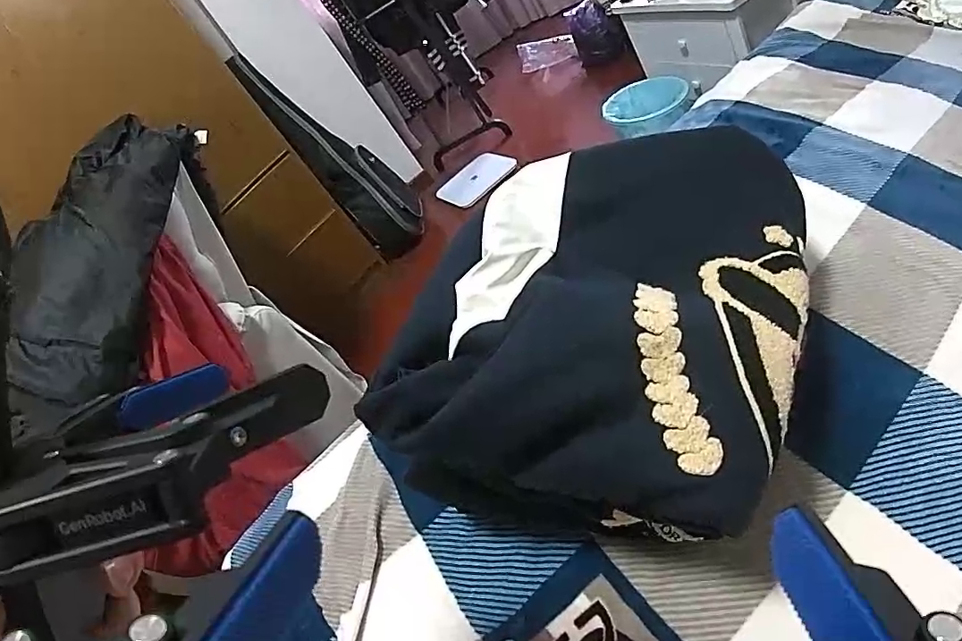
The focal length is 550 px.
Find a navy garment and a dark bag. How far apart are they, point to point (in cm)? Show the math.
Navy garment: at (541, 426), depth ≈ 32.0 cm
Dark bag: at (376, 200), depth ≈ 184.6 cm
Difference in the image plane ≈ 86.0 cm
Depth difference = 184.6 - 32.0 = 152.6 cm
Distance = √(difference in the image plane² + depth difference²) = √(86.0² + 152.6²) = 175.2 cm
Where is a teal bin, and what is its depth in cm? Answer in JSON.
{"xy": [645, 99], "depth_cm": 155.7}
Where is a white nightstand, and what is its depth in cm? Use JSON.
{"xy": [685, 35], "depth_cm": 138.4}
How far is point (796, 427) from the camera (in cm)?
44.2
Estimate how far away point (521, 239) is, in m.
0.429
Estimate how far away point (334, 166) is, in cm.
172.8
